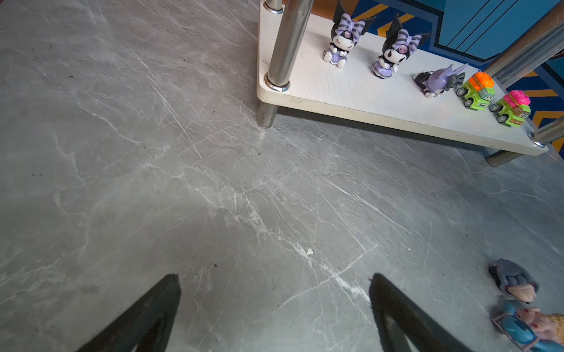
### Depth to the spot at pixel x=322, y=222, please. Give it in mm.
233 mm

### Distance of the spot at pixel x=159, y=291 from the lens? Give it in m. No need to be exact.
0.08 m

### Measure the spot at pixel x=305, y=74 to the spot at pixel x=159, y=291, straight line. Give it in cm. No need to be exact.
25 cm

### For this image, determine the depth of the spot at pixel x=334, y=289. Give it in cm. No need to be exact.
20 cm

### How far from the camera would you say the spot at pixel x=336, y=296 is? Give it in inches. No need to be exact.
8 in

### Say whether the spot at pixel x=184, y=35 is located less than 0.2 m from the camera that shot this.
No

